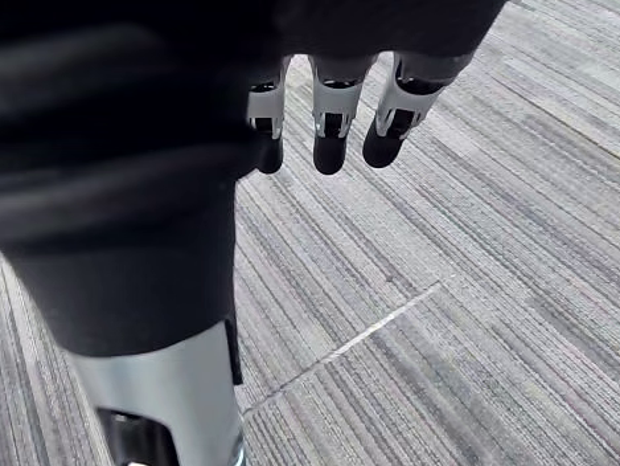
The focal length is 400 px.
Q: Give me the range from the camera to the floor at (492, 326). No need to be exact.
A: 53 cm
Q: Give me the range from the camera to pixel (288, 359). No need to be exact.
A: 54 cm
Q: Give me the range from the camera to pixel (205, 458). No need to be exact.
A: 7 cm
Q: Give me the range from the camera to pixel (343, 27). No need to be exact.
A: 7 cm
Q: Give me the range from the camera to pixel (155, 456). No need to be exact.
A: 7 cm
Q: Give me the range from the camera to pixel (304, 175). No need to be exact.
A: 72 cm
